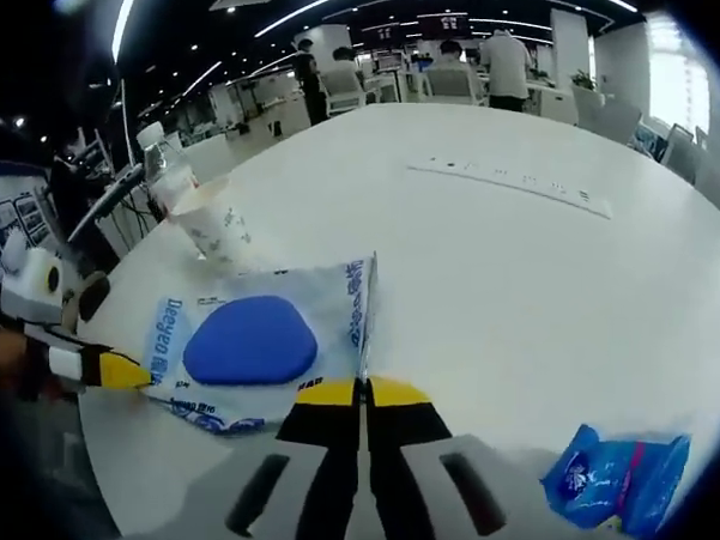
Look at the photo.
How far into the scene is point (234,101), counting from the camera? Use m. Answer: Its depth is about 4.566 metres.
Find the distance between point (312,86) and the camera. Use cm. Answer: About 281.6 centimetres.
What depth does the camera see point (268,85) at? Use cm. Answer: Looks like 460.7 centimetres.
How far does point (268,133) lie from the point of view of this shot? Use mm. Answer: The depth is 4643 millimetres.
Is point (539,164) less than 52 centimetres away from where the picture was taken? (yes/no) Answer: Yes.
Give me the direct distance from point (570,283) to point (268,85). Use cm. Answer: Around 672.1 centimetres, point to point.
